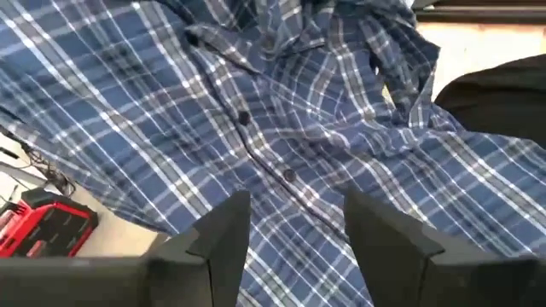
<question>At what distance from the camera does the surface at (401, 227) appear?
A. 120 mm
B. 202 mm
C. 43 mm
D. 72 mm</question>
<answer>D</answer>
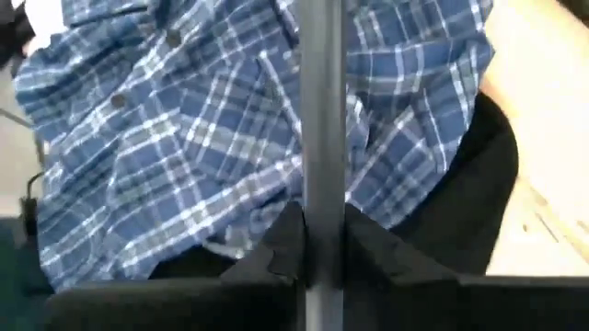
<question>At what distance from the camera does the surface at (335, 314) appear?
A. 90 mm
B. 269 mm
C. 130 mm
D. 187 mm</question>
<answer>A</answer>
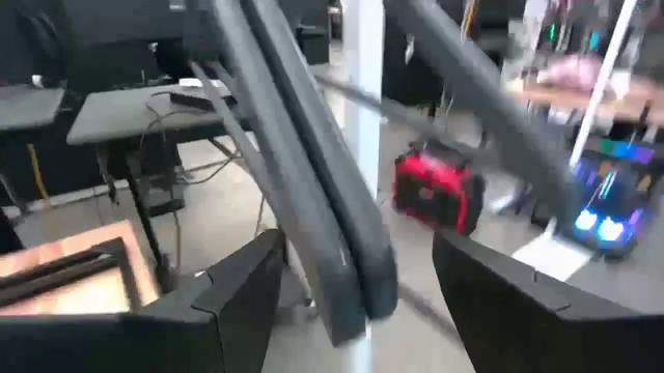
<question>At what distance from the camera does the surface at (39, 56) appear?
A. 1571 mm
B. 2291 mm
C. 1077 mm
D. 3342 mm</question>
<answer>C</answer>
